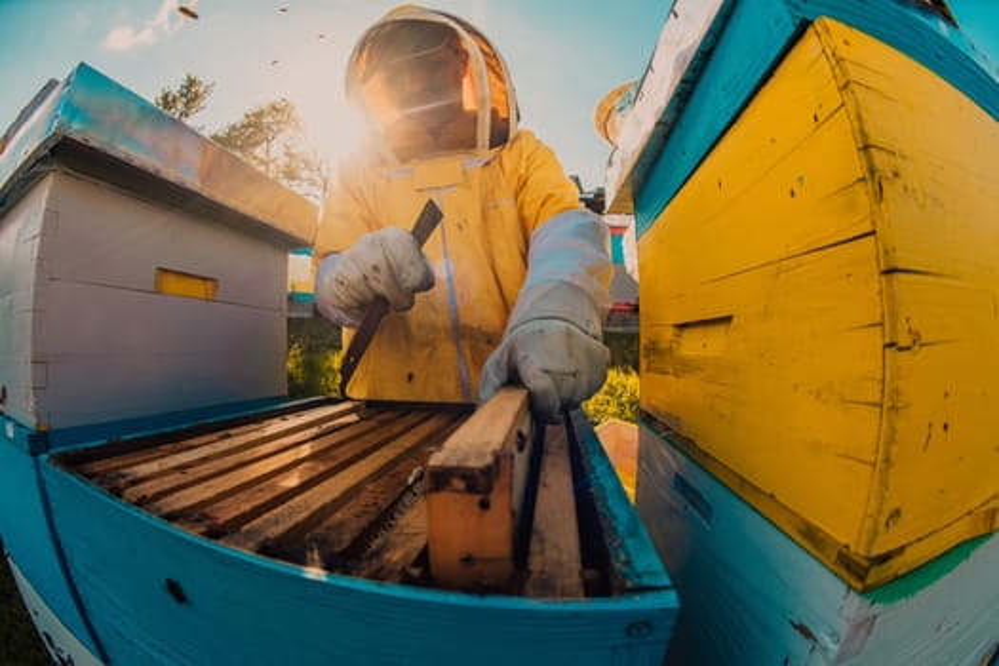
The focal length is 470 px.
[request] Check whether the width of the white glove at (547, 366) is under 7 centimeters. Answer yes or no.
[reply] no
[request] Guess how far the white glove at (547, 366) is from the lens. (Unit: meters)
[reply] 0.455 meters
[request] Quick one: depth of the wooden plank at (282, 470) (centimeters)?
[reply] 45.6 centimeters
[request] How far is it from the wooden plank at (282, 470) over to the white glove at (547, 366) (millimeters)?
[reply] 278 millimeters
